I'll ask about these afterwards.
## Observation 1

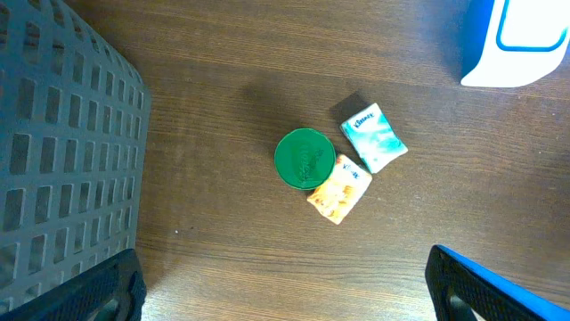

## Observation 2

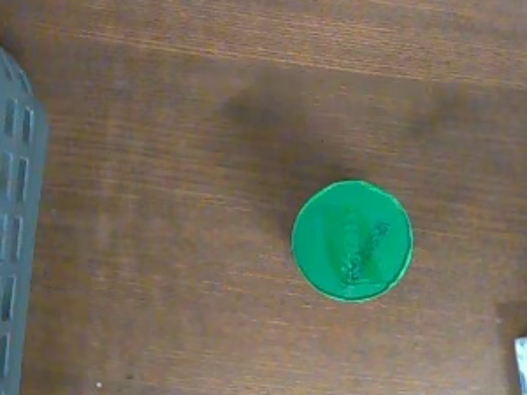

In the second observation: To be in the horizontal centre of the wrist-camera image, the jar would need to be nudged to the left.
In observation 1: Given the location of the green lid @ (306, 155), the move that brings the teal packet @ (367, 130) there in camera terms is 0.080 m to the left, 0.033 m down and 0.051 m back.
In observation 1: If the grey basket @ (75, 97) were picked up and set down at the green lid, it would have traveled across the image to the right.
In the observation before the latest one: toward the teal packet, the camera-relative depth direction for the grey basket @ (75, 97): farther
